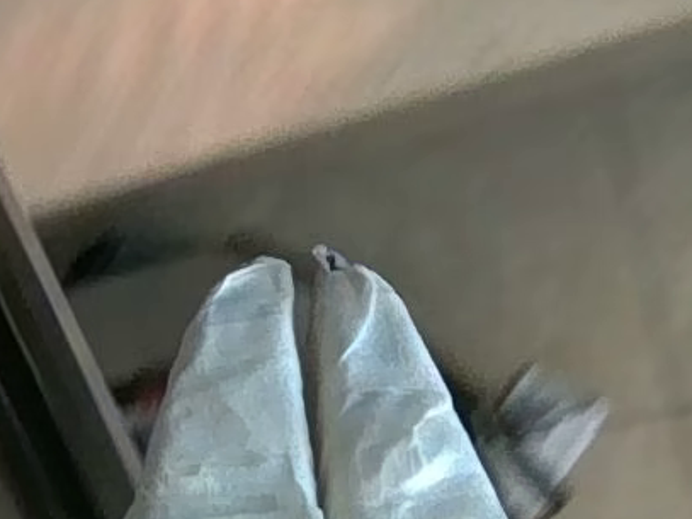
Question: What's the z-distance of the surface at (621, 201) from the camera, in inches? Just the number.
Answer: 15.8

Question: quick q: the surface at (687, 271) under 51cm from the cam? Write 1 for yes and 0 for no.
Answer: 1

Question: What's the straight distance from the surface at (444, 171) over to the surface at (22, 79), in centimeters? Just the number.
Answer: 15.7

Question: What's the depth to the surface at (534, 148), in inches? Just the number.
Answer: 15.9

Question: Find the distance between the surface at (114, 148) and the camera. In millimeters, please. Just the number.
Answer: 403

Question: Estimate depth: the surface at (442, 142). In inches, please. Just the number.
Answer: 15.9

